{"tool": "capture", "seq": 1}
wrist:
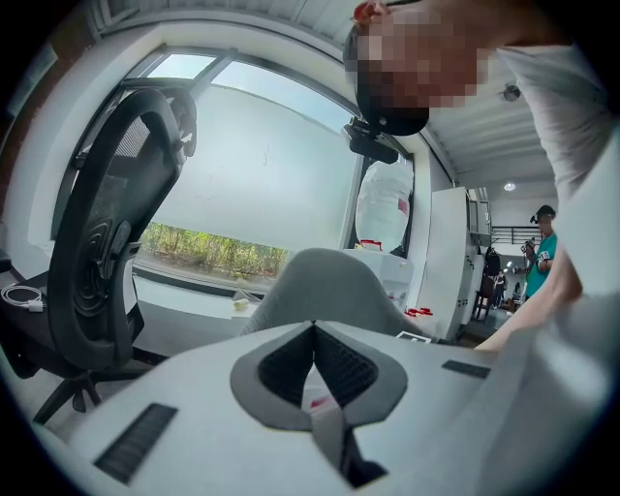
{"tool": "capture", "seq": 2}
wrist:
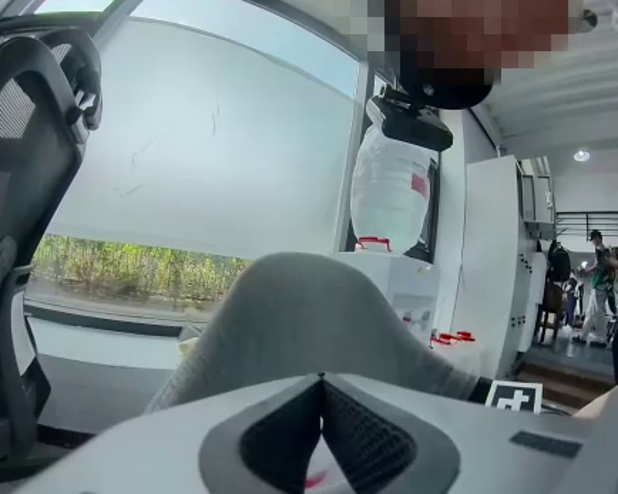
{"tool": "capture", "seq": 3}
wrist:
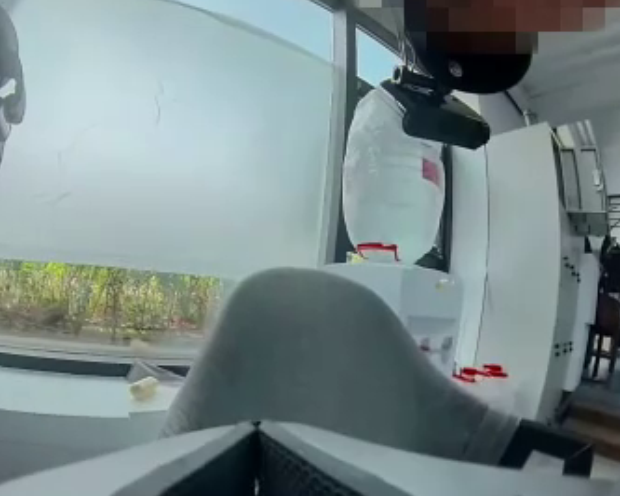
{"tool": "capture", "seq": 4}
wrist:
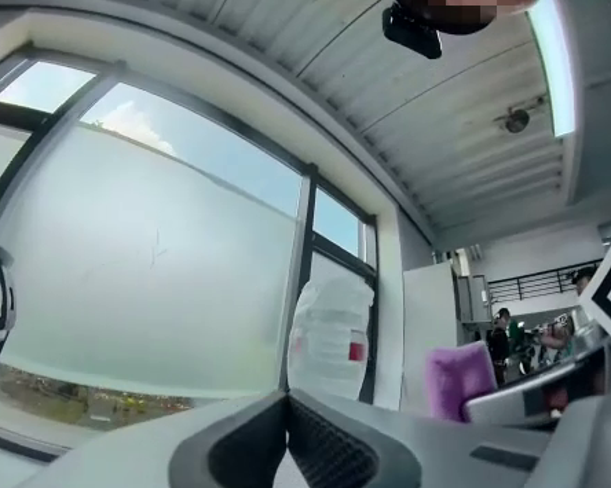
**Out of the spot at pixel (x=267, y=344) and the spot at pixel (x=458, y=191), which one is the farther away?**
spot at pixel (x=458, y=191)

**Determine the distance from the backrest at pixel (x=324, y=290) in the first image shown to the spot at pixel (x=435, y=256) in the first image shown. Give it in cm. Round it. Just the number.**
162

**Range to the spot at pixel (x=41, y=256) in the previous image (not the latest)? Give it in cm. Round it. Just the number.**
68

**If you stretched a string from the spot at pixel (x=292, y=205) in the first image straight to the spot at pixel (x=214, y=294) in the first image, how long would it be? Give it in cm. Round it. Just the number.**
82

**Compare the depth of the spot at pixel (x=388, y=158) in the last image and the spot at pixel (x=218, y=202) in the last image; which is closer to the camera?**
spot at pixel (x=218, y=202) in the last image

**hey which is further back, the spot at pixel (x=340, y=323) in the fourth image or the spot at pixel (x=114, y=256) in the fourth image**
spot at pixel (x=114, y=256) in the fourth image

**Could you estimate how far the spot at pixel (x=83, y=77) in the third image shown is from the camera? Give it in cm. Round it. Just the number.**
78

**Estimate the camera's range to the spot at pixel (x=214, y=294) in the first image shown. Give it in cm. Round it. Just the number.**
81

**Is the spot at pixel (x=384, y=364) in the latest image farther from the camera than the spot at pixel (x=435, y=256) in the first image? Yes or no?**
Yes

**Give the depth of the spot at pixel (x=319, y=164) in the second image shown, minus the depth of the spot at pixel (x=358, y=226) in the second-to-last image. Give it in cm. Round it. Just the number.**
52

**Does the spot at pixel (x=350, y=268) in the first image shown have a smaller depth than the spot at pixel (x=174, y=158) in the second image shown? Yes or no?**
Yes

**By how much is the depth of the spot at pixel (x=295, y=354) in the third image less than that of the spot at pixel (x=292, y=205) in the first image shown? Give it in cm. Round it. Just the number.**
77

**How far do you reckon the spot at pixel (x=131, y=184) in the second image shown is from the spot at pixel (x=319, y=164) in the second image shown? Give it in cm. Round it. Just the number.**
98

